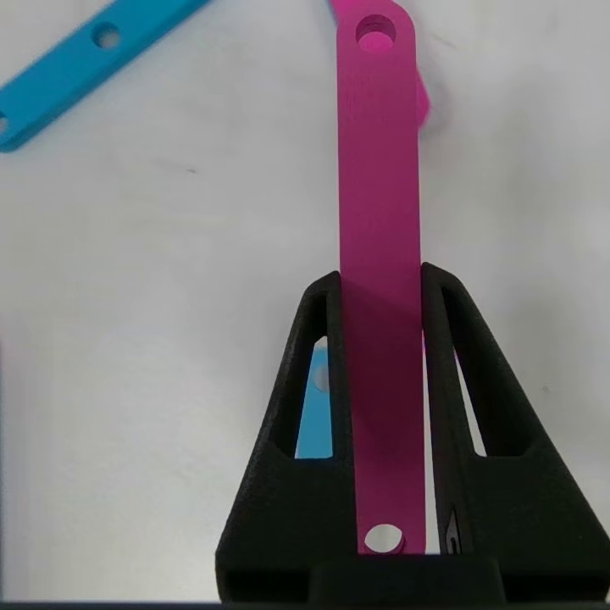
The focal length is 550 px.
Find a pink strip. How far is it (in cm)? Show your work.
Position in the image: (377, 73)
Edges: (341, 278), (419, 276)
Size in pixels = sqrt((419 - 341)^2 + (278 - 276)^2) = 78 px
Real size: about 1.8 cm
Depth = focal length * real size / size in pixels = 550 * 1.8 / 78 = 12.7 cm
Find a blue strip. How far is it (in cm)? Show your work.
Position in the image: (75, 66)
Edges: (67, 38), (101, 82)
Size in pixels = sqrt((101 - 67)^2 + (82 - 38)^2) = 56 px
Real size: about 1.9 cm
Depth = focal length * real size / size in pixels = 550 * 1.9 / 56 = 18.7 cm
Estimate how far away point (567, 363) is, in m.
0.190
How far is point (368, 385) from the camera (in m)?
0.125
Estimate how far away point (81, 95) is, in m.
0.198
